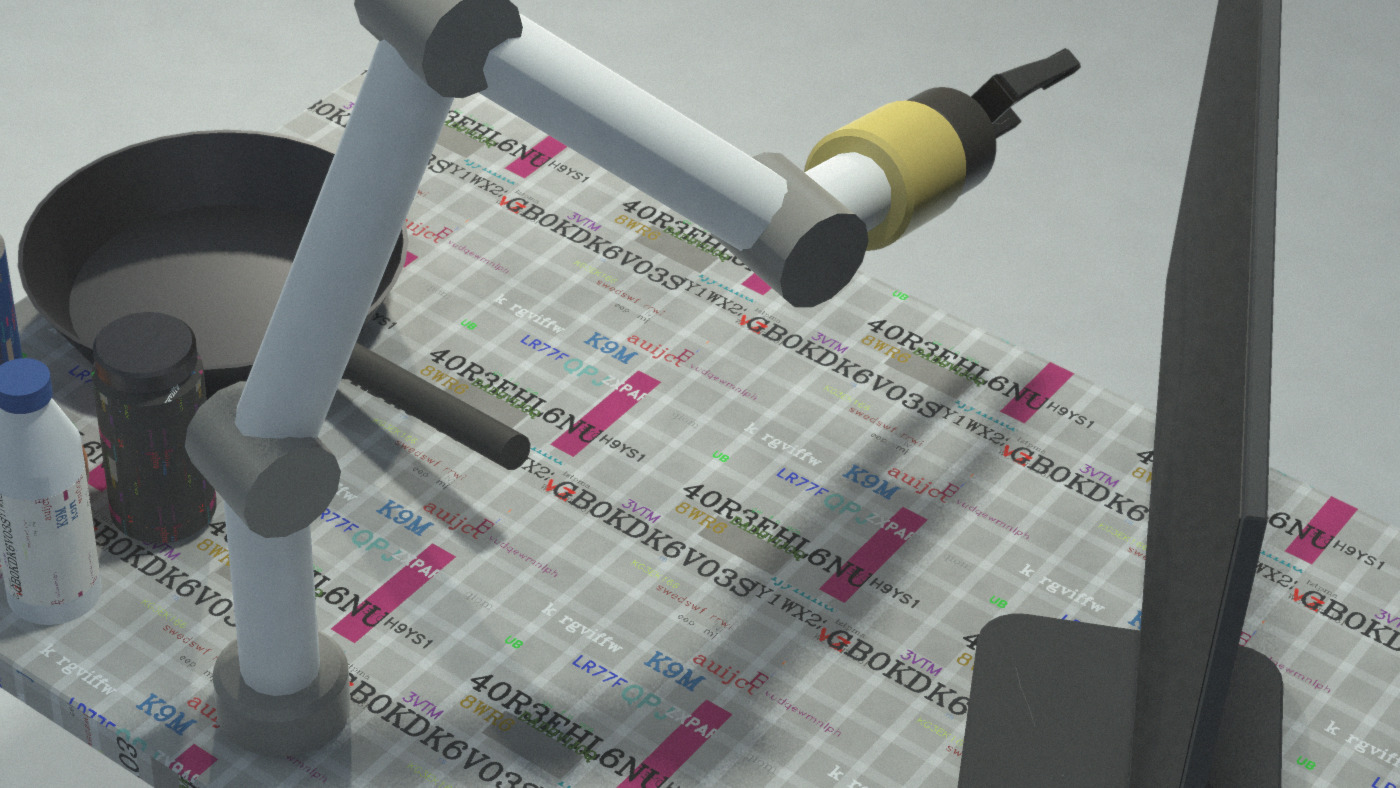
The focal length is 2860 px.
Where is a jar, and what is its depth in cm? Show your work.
Pixel: (150, 426)
Opposite edges: (140, 312), (168, 541)
Apparent size = √((168 - 140)² + (541 - 312)²) = 231 px
Physical size ≈ 13.6 cm
Depth = focal length × physical size / apparent size = 2860 × 13.6 / 231 = 168.4 cm
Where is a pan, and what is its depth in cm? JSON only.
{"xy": [212, 261], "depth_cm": 183.0}
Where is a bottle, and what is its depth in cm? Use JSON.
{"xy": [43, 502], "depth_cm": 153.1}
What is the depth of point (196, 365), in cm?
158.7
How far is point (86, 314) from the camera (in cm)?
178.6
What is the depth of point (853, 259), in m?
1.412
